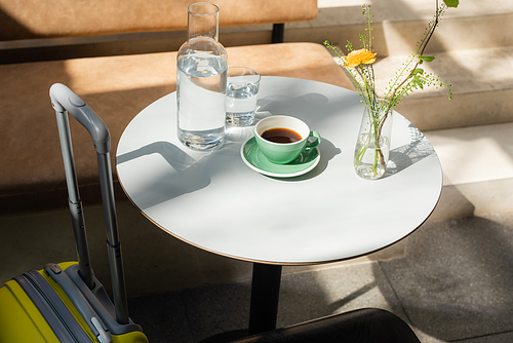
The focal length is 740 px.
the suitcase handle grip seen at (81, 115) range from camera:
41.6 inches.
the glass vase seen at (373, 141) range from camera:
52.2 inches.
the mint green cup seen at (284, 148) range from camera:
51.8 inches.
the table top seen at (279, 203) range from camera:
50.8 inches.
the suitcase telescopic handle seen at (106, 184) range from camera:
42.1 inches.
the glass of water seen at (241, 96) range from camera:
58.4 inches.
